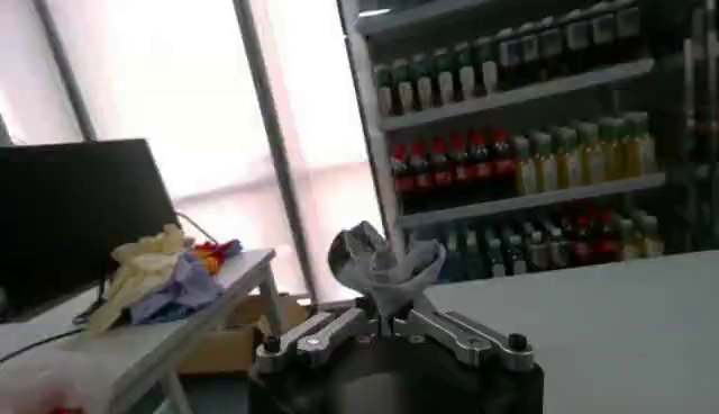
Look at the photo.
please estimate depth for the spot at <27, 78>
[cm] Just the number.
218
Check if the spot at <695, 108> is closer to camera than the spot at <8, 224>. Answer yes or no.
no
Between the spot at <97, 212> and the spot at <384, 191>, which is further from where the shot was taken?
spot at <384, 191>
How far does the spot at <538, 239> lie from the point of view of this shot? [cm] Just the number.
131
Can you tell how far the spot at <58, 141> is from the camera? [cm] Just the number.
234
